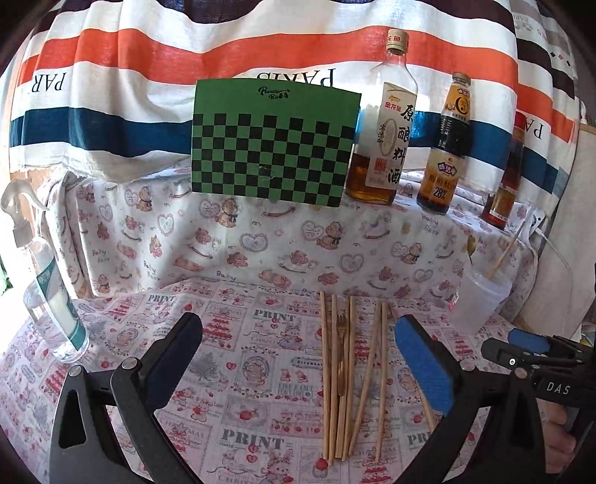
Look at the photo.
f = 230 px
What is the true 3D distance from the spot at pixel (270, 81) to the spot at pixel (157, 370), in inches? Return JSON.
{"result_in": 9.4}
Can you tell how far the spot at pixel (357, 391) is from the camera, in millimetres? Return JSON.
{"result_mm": 201}
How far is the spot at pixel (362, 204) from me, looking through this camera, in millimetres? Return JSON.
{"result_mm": 281}
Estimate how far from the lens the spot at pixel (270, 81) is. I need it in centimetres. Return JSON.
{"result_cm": 18.0}
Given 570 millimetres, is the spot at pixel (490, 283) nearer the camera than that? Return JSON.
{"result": true}
